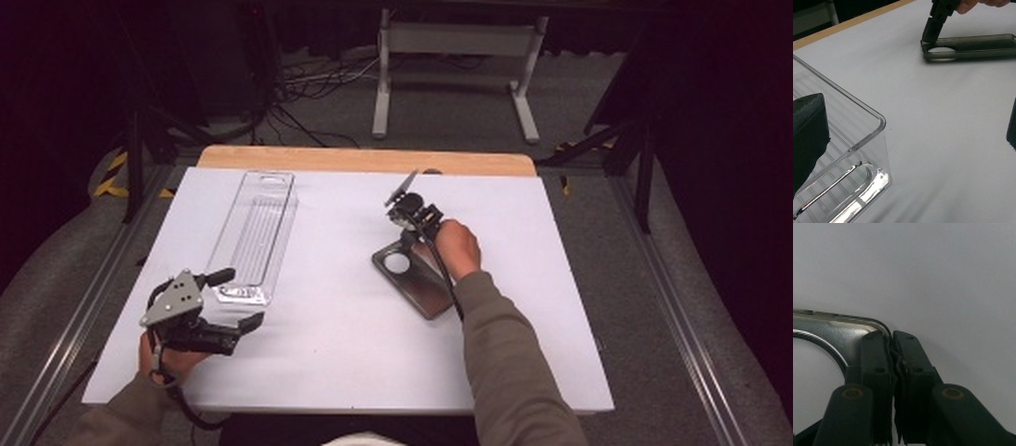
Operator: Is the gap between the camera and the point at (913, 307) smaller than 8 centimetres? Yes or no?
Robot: no
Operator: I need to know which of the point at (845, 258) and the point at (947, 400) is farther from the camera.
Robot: the point at (845, 258)
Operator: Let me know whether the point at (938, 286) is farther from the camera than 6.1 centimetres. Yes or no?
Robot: yes
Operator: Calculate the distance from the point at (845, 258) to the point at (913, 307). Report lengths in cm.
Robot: approximately 3.6 centimetres
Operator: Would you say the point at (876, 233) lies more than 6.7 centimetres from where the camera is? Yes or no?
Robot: yes
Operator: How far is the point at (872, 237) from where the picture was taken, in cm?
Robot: approximately 11.1 centimetres
